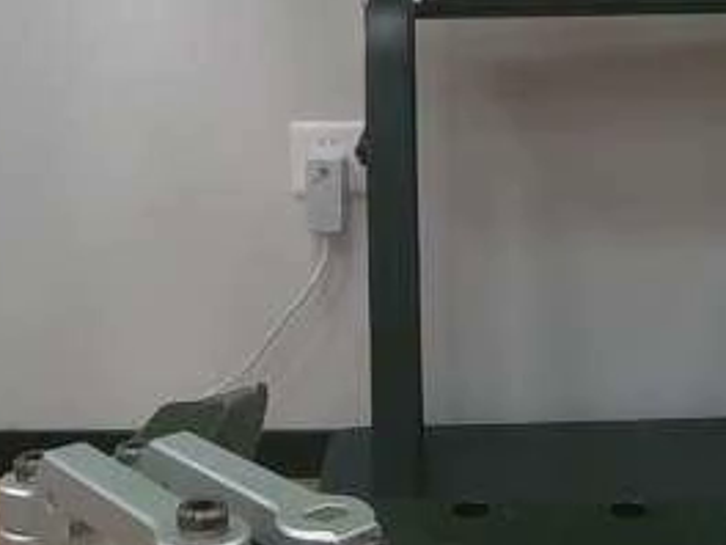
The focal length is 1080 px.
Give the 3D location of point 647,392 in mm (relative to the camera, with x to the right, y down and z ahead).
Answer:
(337, 141, 1270)

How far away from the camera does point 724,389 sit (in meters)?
1.258

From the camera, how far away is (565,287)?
124.4cm

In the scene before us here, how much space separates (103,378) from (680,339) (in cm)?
68.6

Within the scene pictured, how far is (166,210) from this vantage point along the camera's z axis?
50.03 inches

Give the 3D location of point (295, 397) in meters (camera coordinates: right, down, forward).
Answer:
(-0.077, 0.146, 1.320)

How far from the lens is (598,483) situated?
1110 mm

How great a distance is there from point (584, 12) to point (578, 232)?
0.402 metres

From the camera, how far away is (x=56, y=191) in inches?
50.34

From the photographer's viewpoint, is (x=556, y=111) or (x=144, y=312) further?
(x=144, y=312)

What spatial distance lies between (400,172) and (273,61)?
330 millimetres

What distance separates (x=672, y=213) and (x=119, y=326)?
65.9cm

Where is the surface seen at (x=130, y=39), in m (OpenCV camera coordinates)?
(-0.258, -0.261, 1.215)

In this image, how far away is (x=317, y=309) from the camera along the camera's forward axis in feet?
4.221

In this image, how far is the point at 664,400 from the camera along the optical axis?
1270 mm

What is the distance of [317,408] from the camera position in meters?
1.324

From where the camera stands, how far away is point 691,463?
3.732ft

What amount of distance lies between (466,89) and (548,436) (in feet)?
1.310

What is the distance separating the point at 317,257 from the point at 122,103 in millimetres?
281

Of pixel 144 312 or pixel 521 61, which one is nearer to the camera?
pixel 521 61
